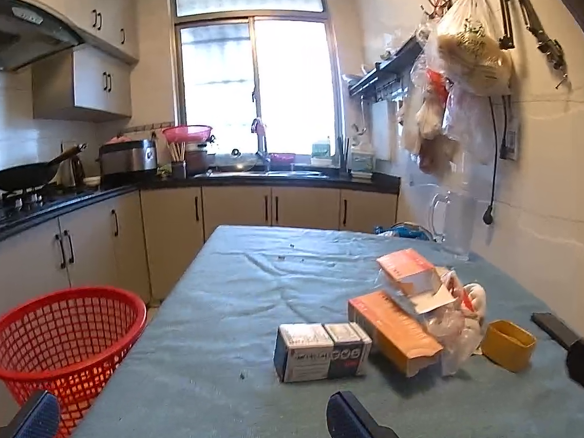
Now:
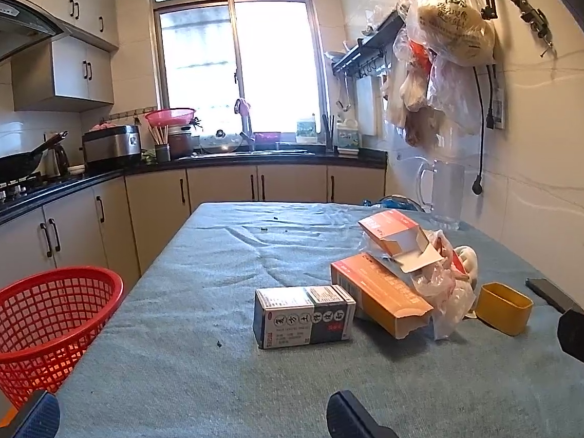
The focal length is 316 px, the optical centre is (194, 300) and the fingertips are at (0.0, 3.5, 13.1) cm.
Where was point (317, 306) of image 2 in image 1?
[336, 344]
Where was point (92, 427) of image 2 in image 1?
out of view
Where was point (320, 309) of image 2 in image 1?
[339, 347]
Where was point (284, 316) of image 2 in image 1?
[305, 353]
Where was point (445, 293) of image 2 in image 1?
[454, 334]
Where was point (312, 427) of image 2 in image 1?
out of view
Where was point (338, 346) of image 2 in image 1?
[353, 381]
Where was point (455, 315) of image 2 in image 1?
[462, 353]
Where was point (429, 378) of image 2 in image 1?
[435, 414]
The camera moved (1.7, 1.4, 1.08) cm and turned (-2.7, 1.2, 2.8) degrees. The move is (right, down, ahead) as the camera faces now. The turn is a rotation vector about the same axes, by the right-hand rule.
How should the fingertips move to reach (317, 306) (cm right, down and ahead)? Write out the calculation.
Same point in image 1: (336, 344)
Lens distortion: too large to triangulate
Depth by eye ~ 22.0 cm
Right of the camera ~ 9.0 cm
Down from the camera ~ 0.4 cm
From the fingertips = (right, down, depth) - fingertips = (9.0, 0.4, 22.0) - (0.0, 3.5, 13.1) = (9.0, -3.1, 8.9) cm
Between the fingers? no
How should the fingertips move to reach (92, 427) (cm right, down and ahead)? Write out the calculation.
Same point in image 1: out of view, so can't triangulate
Depth by eye ~ 17.7 cm
Right of the camera ~ -6.3 cm
Down from the camera ~ 7.9 cm
From the fingertips = (right, down, depth) - fingertips = (-6.3, 7.9, 17.7) - (0.0, 3.5, 13.1) = (-6.3, 4.4, 4.6) cm
Between the fingers? no
